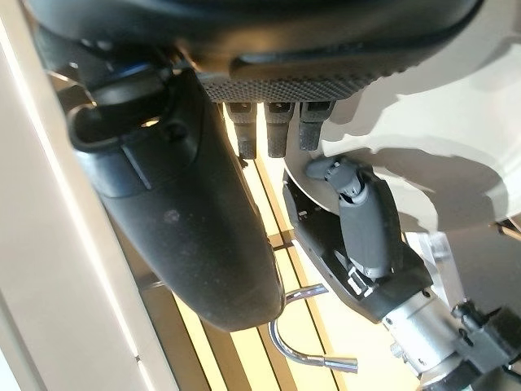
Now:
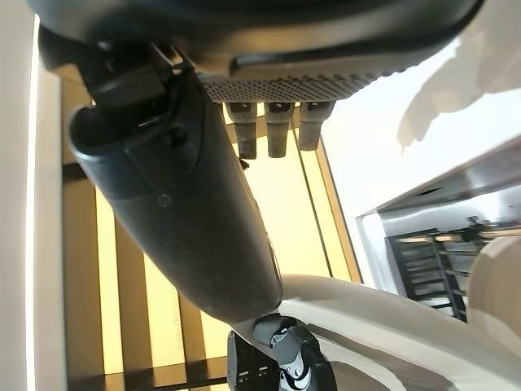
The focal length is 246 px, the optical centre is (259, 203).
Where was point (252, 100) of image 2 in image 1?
on the gripper
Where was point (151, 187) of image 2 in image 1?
on the gripper
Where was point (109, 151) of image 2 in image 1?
on the gripper
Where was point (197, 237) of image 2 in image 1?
on the gripper
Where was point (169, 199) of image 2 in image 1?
on the gripper
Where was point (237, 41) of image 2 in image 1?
on the gripper
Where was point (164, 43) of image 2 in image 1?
on the gripper
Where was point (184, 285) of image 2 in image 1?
on the gripper
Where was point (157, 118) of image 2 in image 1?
on the gripper
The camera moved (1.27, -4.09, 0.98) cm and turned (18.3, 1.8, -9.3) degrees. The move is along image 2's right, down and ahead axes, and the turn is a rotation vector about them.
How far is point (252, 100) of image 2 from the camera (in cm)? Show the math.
In image 1: it moves with the camera, so can't triangulate
Depth ≈ 8.2 cm
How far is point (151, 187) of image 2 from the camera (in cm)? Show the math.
In image 1: it moves with the camera, so can't triangulate
Depth ≈ 5.4 cm
